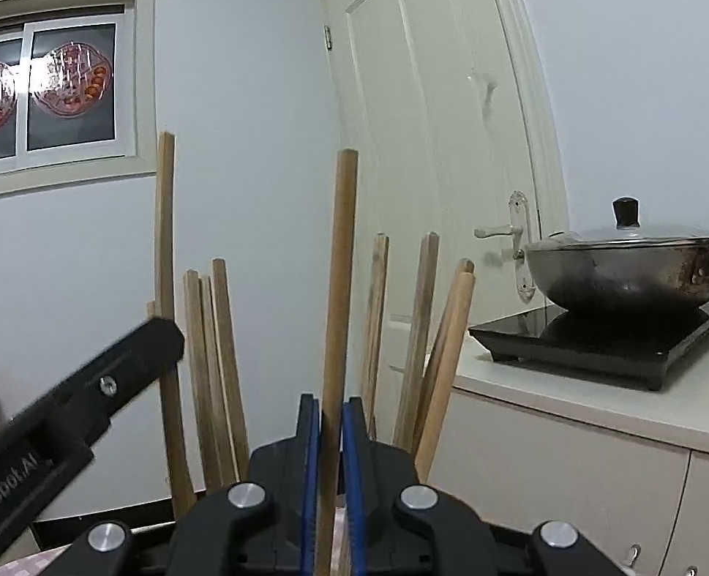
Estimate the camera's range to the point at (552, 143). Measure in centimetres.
Close to 87.2 cm.
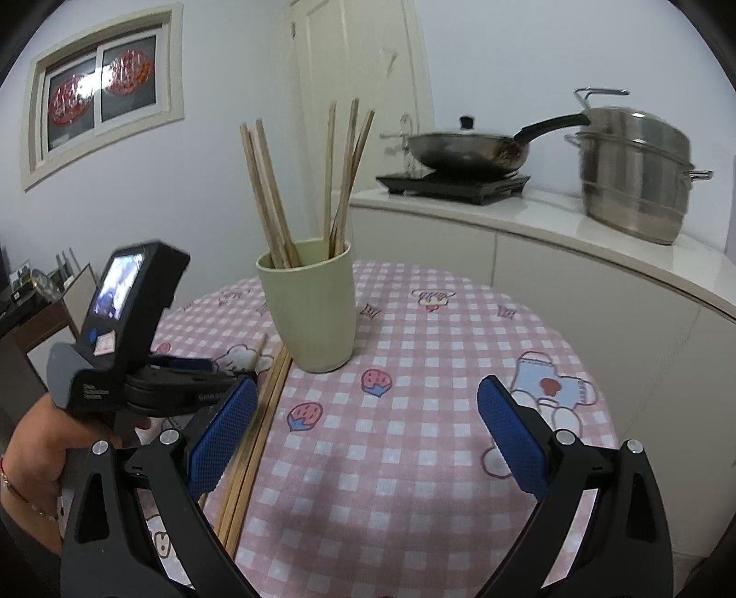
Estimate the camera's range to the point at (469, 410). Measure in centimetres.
Close to 19.5 cm.
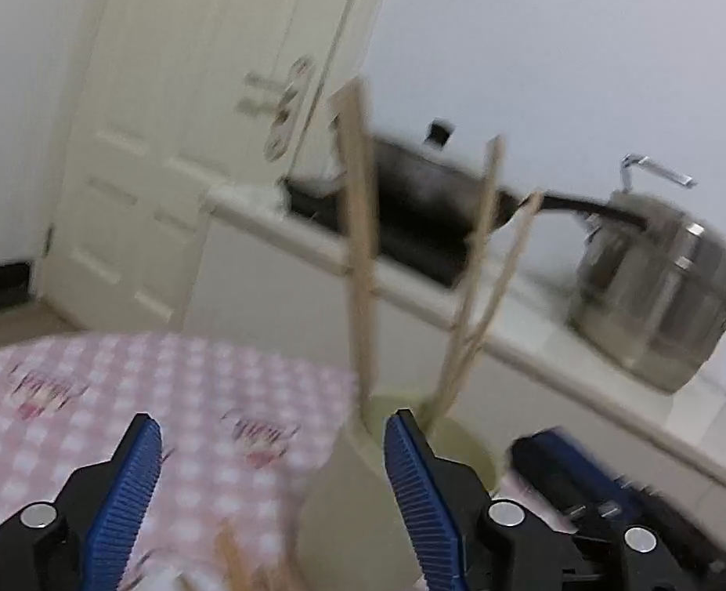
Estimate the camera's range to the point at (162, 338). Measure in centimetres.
Close to 37.6 cm.
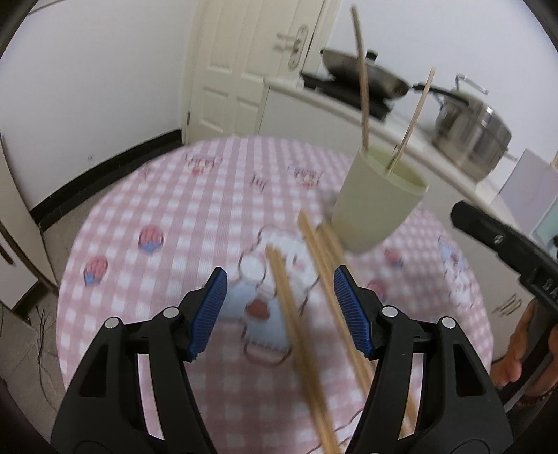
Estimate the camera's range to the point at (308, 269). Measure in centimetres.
Close to 19.9 cm.
